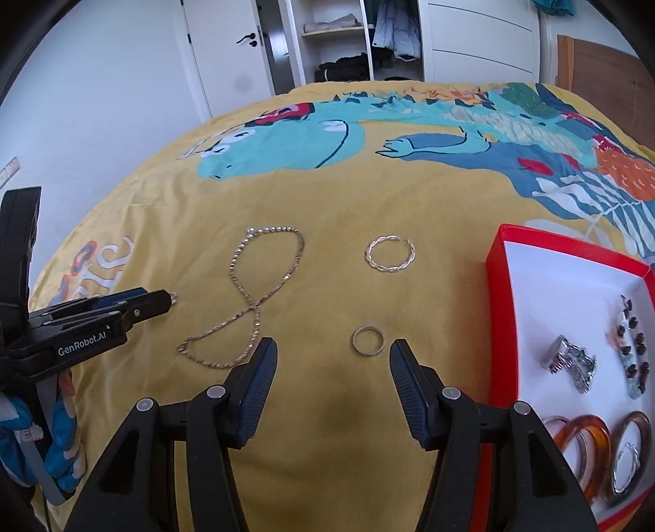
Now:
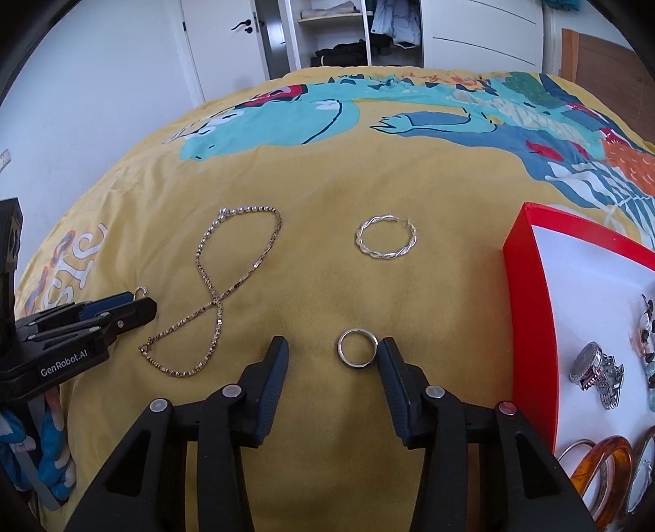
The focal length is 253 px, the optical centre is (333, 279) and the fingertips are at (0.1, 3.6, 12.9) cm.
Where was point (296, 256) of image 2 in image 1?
[318, 270]
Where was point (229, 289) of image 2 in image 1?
[264, 296]
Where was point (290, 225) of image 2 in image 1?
[311, 244]
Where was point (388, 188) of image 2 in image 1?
[392, 211]
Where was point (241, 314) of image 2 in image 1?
[274, 317]
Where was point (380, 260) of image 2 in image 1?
[385, 273]
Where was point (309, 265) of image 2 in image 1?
[329, 277]
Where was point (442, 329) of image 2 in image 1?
[434, 327]
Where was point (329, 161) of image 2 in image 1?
[340, 186]
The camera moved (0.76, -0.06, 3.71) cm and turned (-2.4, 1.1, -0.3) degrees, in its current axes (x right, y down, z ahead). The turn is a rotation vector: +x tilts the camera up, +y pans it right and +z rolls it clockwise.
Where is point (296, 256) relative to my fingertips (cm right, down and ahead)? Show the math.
In image 1: (318, 270)
Lens distortion: small
With the camera's turn undone = (318, 270) rotated by (2.4, -1.1, 0.3) degrees = (313, 259)
Parallax in x = 313 − 296 = 17 px
Pixels from centre = 313 − 333 = -20 px
Depth = (focal length × move right − pixels from centre × move ahead) ÷ parallax = (253 × 0.76 − (-20) × 3.71) ÷ 17 = (192.28 − (-74.2)) ÷ 17 = 266.48 ÷ 17 = 15.7 cm
Right of the camera = (x − centre x) × depth ÷ focal length = (296 − 333) × 15.7 ÷ 253 = -2.3 cm
Down from the camera = (y − centre y) × depth ÷ focal length = (256 − 279) × 15.7 ÷ 253 = -1.4 cm
Offset = (right, down, depth) − fingertips = (-2.3, -1.4, 15.7) − (0.1, 3.6, 12.9) = (-2.4, -5.0, 2.8) cm
Would the fingertips close on that exact spot? no
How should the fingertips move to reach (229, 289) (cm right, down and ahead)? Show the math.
In image 1: (264, 296)
Lens distortion: too large to triangulate
Depth ≈ 14.1 cm
Right of the camera ≈ -6.1 cm
Down from the camera ≈ 0.6 cm
Offset = (right, down, depth) − fingertips = (-6.1, 0.6, 14.1) − (0.1, 3.6, 12.9) = (-6.2, -3.0, 1.2) cm
Would the fingertips close on that exact spot? no
